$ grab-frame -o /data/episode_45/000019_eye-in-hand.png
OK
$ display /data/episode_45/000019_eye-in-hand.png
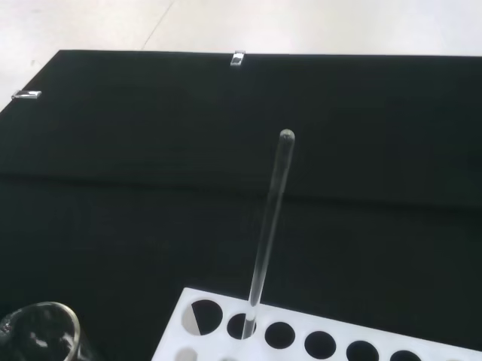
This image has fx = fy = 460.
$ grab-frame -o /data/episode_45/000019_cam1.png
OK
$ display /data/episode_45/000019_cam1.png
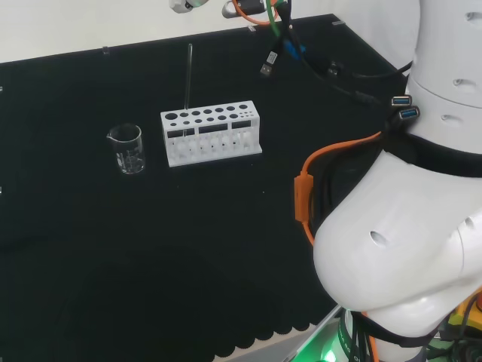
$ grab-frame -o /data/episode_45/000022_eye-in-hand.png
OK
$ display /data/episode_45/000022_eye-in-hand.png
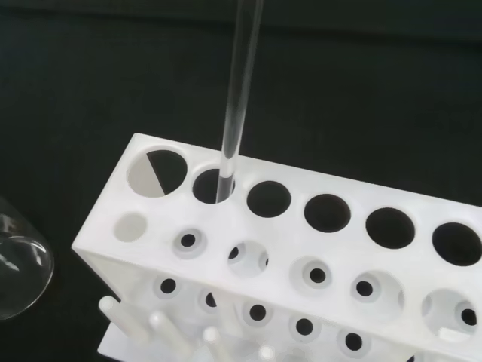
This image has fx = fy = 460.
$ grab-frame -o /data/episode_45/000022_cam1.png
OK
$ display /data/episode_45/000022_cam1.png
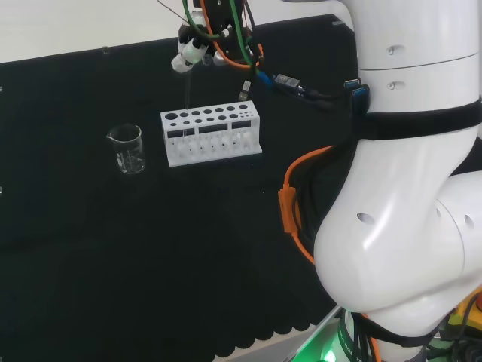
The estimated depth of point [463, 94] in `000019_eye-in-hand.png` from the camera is 660 mm.
